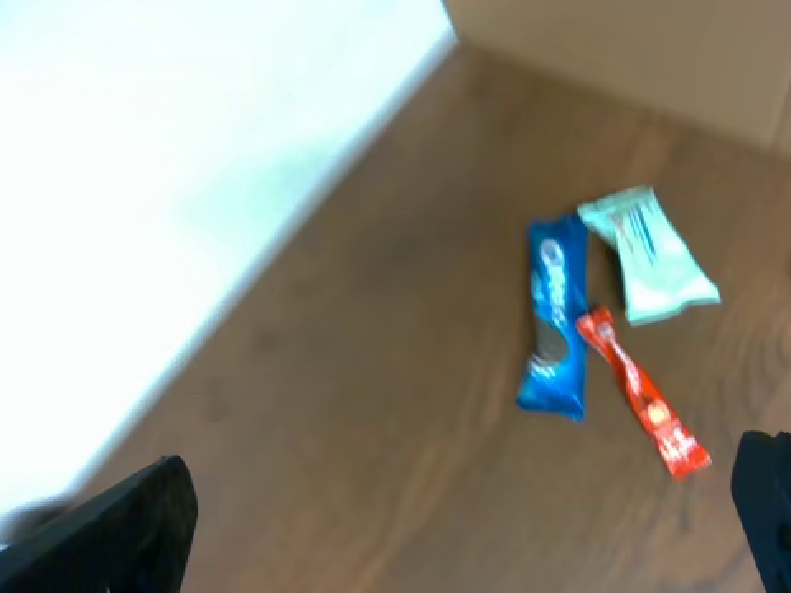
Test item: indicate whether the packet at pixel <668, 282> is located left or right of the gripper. right
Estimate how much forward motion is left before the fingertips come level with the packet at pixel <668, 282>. approx. 38.0cm
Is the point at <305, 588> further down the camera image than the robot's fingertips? yes
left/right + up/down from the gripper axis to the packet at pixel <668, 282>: 19.9cm to the right, 12.2cm down
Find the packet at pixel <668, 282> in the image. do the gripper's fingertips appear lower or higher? lower
